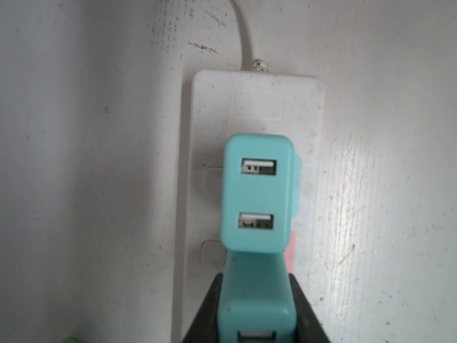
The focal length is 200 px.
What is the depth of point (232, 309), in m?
0.060
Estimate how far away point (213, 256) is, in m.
0.119
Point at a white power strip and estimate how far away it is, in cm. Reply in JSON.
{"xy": [248, 102], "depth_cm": 11.3}
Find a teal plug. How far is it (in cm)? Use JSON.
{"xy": [256, 312], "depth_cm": 6.0}
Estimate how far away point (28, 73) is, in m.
0.143
